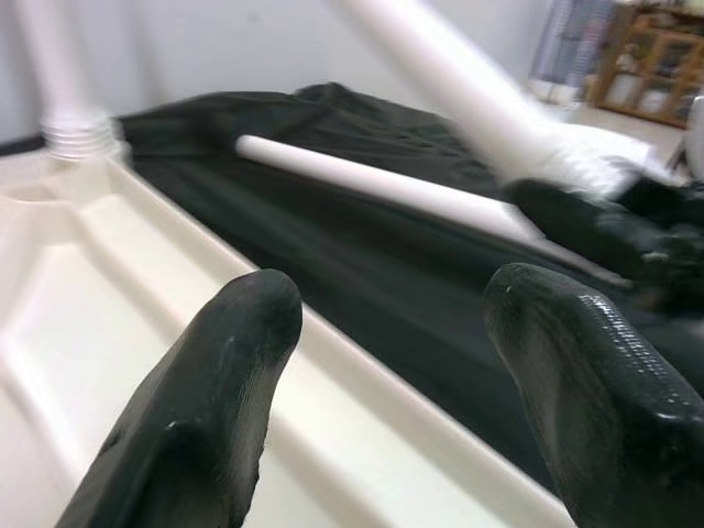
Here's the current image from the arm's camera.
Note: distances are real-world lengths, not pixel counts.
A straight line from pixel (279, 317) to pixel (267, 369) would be 1.2 centimeters long.
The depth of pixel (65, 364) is 21.5 centimeters.
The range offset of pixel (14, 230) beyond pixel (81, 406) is 9.3 centimeters.
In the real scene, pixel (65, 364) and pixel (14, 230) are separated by 13.3 centimeters, point to point.
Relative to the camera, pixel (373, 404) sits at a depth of 21.8 centimeters.
